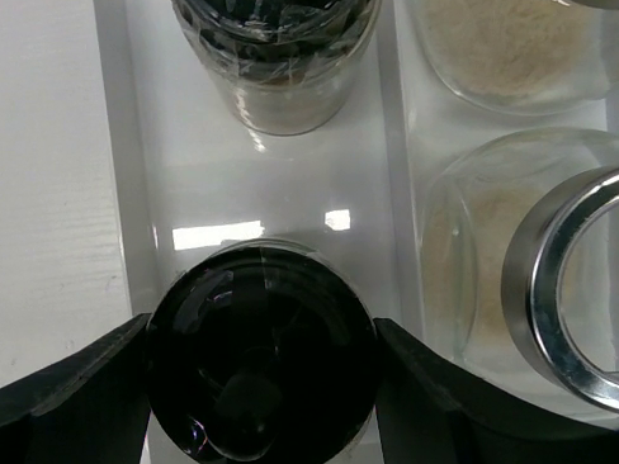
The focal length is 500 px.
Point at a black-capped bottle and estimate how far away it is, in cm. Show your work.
Position in the image: (261, 358)
Endpoints: (160, 424), (360, 304)
Size in pixels = sqrt((360 - 160)**2 + (424 - 304)**2) = 233 px
Actual size ~ 5.8 cm
Depth = focal length * actual size / size in pixels = 500 * 5.8 / 233 = 12.4 cm
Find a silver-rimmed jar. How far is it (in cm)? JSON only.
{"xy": [606, 280], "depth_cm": 22.9}
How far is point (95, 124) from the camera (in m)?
0.232
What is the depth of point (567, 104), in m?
0.222
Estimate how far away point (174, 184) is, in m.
0.231
